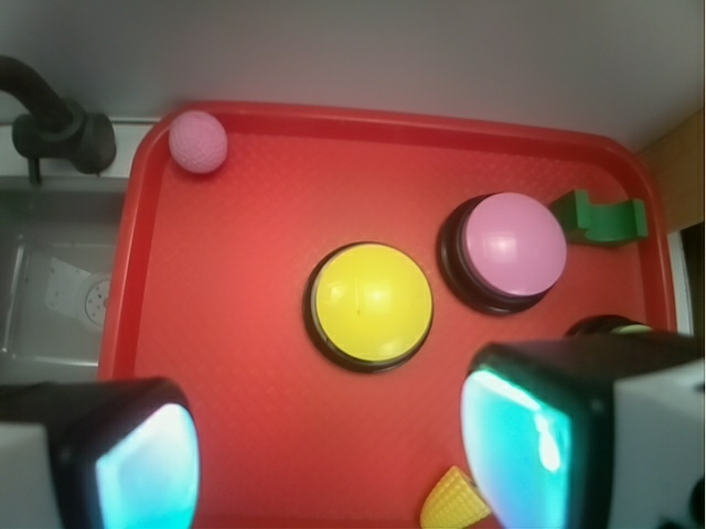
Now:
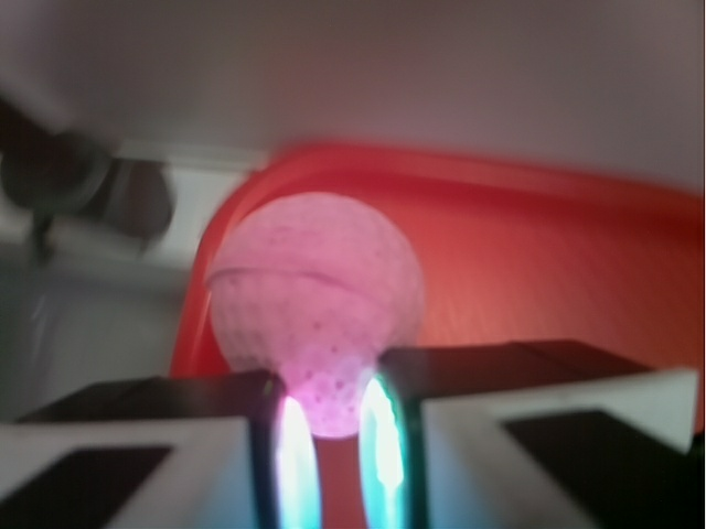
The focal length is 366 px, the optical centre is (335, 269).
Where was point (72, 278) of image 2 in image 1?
[54, 194]
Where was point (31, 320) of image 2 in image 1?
[27, 222]
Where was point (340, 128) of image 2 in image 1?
[213, 94]
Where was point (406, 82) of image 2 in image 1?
[239, 66]
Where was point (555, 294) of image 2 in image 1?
[336, 175]
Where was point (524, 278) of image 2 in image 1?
[319, 167]
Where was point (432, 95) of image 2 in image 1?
[254, 72]
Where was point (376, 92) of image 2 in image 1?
[226, 72]
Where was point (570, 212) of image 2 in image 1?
[342, 132]
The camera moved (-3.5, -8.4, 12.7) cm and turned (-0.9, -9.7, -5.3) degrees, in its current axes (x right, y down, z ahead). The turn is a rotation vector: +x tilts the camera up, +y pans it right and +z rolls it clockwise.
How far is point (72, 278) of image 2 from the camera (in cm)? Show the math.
Match in image 1: (54, 194)
Lens distortion: too large to triangulate
Estimated depth ~ 16.8 cm
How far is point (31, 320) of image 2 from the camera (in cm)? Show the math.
Match in image 1: (27, 222)
Lens distortion: too large to triangulate
Estimated depth ~ 16.5 cm
